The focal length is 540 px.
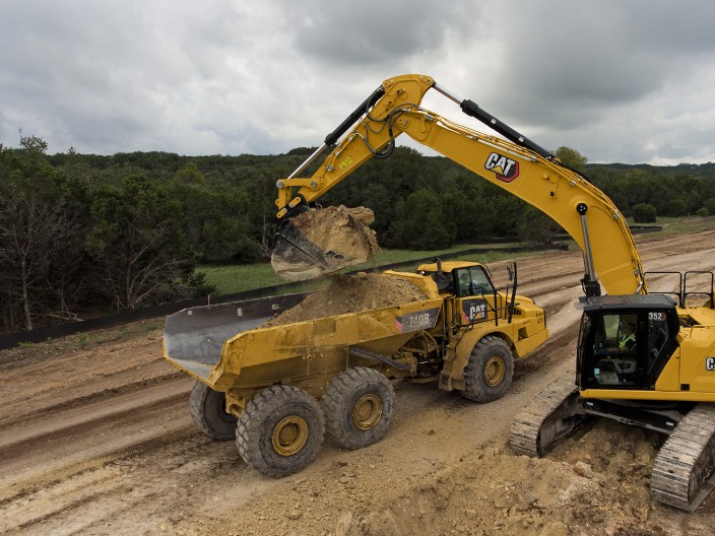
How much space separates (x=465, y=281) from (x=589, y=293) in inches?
83.6

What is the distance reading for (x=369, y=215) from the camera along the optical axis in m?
7.88

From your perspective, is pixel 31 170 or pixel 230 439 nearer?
pixel 230 439

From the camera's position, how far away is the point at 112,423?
8678 mm

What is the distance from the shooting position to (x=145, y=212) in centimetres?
1713

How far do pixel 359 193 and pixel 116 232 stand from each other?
77.2 feet

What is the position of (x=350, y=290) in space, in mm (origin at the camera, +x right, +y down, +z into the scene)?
(-77, 326, 7769)

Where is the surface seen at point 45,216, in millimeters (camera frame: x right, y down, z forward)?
(-8292, -1380, 15291)

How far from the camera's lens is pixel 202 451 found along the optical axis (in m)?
7.49

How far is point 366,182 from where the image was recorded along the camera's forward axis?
4068 cm

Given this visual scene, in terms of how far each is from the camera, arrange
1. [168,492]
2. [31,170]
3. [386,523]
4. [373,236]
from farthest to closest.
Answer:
[31,170] → [373,236] → [168,492] → [386,523]

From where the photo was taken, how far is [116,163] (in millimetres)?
70573

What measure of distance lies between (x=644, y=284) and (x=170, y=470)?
675cm

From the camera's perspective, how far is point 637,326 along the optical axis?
241 inches

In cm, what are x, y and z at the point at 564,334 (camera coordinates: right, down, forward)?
(465, 149, 1174)

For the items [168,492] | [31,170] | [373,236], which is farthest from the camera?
[31,170]

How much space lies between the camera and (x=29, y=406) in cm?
969

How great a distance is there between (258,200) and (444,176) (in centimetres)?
2196

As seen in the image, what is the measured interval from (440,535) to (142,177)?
15297 millimetres

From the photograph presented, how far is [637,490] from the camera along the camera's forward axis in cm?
551

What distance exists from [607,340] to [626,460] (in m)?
1.42

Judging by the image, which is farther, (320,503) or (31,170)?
(31,170)

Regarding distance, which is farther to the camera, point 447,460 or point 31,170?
point 31,170
